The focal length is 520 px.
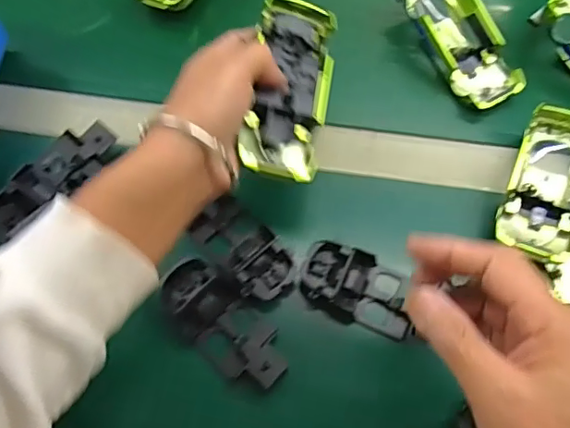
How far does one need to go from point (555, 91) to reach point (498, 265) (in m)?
0.288

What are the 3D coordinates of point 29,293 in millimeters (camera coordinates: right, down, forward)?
(-118, 36, 248)

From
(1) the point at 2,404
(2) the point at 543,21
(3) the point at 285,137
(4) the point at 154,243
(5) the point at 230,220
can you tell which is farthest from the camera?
(2) the point at 543,21

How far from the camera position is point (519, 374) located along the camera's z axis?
22.5 centimetres

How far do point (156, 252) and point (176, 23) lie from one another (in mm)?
291

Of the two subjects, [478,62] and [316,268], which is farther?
[478,62]

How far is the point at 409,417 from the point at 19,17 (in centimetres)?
45.8

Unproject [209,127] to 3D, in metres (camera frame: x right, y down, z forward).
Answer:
(-0.042, -0.049, 0.294)

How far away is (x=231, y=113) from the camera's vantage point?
305 millimetres

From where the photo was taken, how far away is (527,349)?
9.20 inches

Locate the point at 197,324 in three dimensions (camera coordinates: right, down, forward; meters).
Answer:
(-0.058, 0.074, 0.358)

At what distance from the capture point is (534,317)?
0.762ft

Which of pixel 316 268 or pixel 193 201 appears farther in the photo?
pixel 316 268

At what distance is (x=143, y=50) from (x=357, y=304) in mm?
322

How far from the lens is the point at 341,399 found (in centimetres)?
37.1

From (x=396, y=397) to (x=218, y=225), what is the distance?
0.174 m

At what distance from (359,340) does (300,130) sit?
15.5 centimetres

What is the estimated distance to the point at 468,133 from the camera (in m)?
0.445

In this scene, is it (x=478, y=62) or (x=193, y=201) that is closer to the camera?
(x=193, y=201)

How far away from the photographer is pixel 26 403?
0.256 m

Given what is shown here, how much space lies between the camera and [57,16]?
47.1cm

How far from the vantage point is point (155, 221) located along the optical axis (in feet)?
0.940

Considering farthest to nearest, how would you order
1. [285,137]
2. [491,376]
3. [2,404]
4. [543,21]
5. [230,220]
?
[543,21] → [230,220] → [285,137] → [2,404] → [491,376]
